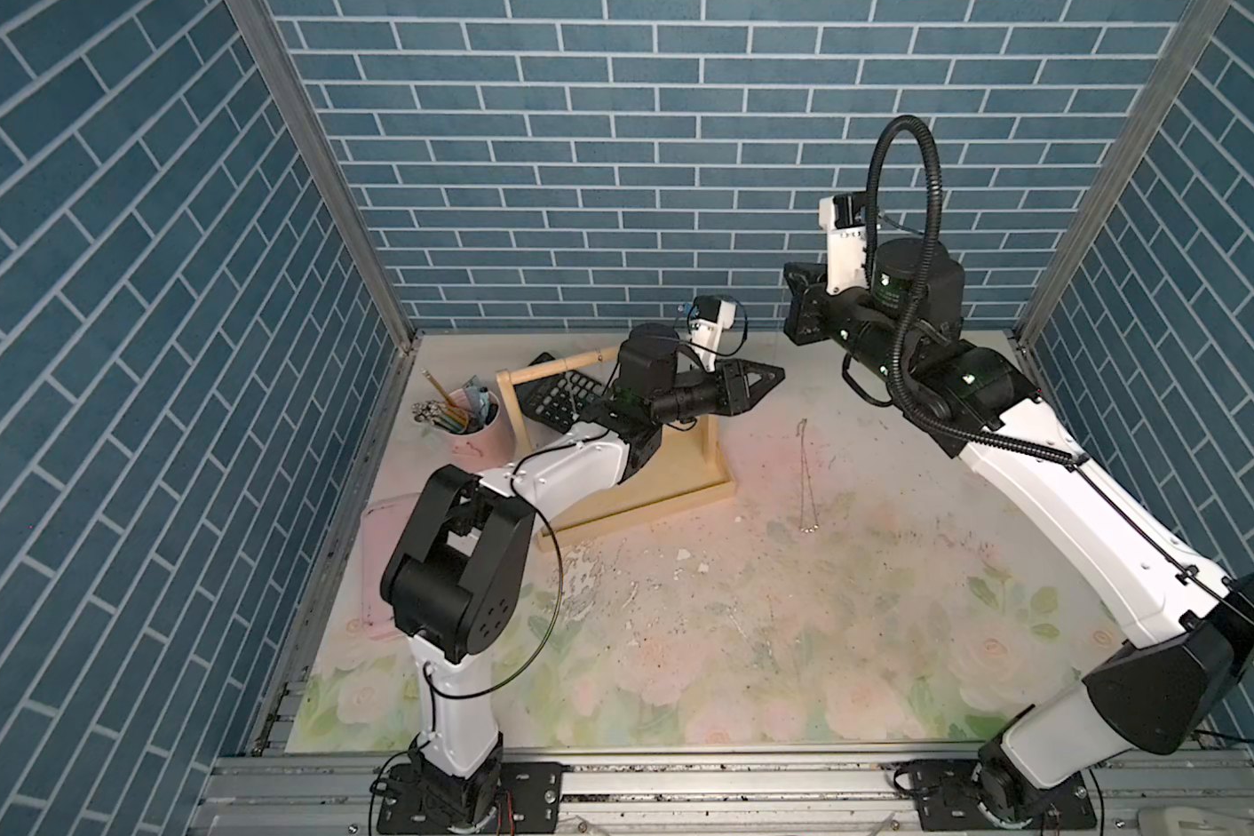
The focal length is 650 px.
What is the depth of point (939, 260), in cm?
51.6
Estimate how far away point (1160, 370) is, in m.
0.920
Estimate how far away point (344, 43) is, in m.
0.864
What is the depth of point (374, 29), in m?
0.854
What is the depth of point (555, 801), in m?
0.748
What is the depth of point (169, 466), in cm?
70.3
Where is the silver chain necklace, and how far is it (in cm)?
(808, 510), 99.9 cm
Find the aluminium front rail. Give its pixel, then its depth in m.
(283, 807), 0.766 m
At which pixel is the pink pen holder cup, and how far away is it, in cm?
(474, 426), 94.4 cm
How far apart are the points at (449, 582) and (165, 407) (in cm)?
43.9
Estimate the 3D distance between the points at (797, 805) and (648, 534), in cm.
39.1
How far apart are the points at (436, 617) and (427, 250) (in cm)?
79.2
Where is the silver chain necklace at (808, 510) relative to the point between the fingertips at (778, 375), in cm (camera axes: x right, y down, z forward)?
6.6, 20.3, 15.1
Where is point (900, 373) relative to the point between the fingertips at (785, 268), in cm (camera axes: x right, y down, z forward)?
6.6, 12.0, -18.9
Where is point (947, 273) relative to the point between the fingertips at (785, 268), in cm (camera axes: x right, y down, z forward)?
9.4, 4.3, -21.0
